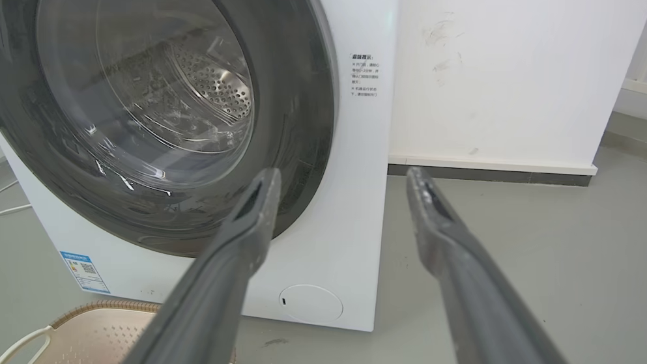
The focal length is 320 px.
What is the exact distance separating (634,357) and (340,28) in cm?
75.8

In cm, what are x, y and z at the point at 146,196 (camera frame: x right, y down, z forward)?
(-25.5, 2.0, 47.0)

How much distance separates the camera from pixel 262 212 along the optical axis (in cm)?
8.9

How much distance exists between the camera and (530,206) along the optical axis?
920mm

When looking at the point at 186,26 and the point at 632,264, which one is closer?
the point at 186,26

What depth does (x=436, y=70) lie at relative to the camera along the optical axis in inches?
35.98

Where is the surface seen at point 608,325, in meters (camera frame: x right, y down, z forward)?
(0.559, 0.284, 0.600)

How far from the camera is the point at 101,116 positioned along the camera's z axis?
1.515 ft

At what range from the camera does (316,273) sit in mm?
539

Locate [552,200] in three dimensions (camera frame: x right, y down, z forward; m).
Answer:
(0.694, 0.056, 0.936)

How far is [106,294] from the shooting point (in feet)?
2.301

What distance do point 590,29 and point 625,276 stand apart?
2.002 feet

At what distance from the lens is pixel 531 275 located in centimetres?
71.6

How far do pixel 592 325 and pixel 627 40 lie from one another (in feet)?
2.311

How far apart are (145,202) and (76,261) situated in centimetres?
32.1

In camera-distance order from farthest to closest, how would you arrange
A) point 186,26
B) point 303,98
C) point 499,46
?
point 499,46 → point 186,26 → point 303,98

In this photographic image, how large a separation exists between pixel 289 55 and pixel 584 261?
0.850m

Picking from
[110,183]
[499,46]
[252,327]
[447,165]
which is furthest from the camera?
[447,165]

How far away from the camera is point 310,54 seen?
28.9cm

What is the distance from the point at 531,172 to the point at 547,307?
1.629 ft

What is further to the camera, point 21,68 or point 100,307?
point 100,307

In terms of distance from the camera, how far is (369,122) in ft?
1.212

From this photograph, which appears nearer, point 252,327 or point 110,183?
point 110,183
